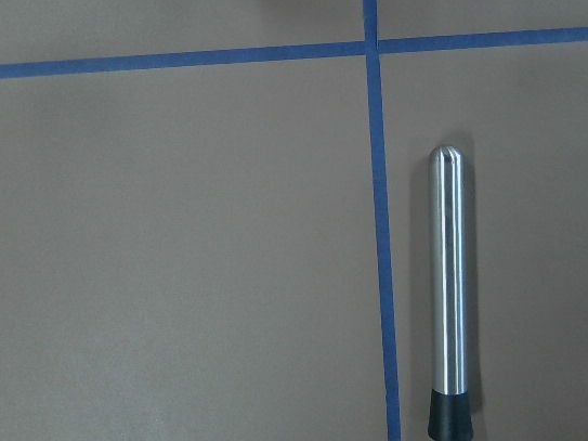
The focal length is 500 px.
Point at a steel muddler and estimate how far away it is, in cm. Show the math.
Pixel: (448, 279)
Endpoints: (432, 293), (467, 293)
Size in pixels = 467 - 432 = 35 px
Actual size: about 2.5 cm
Distance from the camera = focal length * actual size / size in pixels = 500 * 2.5 / 35 = 35.7 cm
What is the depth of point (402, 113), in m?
0.36
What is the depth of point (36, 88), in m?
0.36
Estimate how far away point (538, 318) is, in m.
0.37
